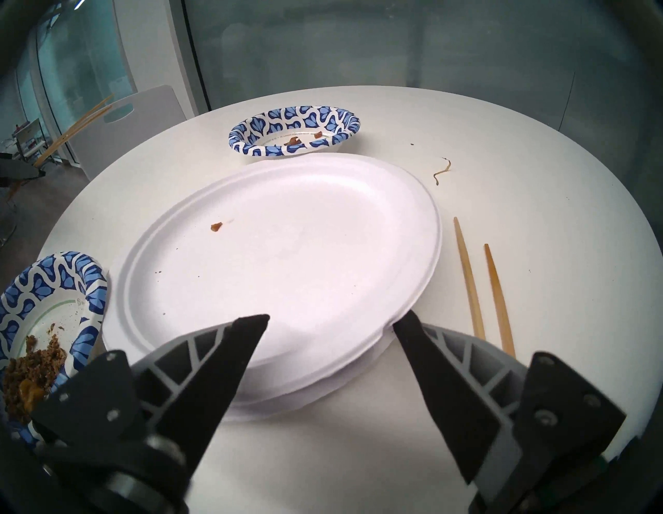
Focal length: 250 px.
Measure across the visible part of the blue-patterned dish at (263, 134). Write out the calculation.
Physical span ≈ 17.4 cm
Opposite edges: (228, 137), (359, 124)
Span in pixels = √((359 − 228)² + (137 − 124)²) = 132 px
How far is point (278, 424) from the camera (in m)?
0.13
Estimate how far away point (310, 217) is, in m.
0.23
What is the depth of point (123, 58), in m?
1.03
